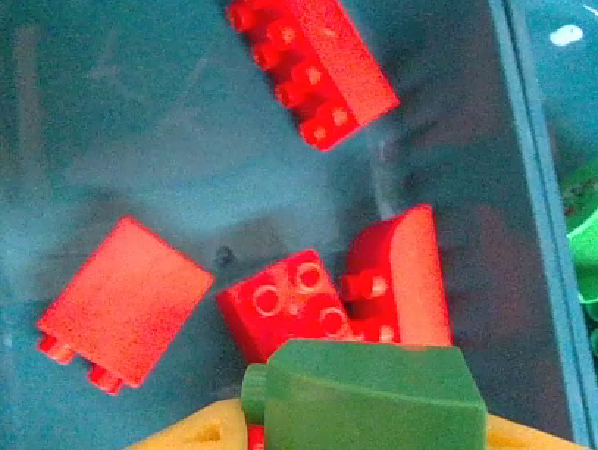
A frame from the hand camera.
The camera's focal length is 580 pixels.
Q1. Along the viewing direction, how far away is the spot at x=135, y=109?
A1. 193 mm

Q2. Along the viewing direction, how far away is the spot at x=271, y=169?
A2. 209 mm

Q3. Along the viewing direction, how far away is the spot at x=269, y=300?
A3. 178 mm

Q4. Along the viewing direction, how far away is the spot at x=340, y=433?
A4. 66 mm

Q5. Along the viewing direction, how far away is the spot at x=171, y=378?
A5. 182 mm

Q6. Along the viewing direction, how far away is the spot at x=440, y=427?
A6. 62 mm

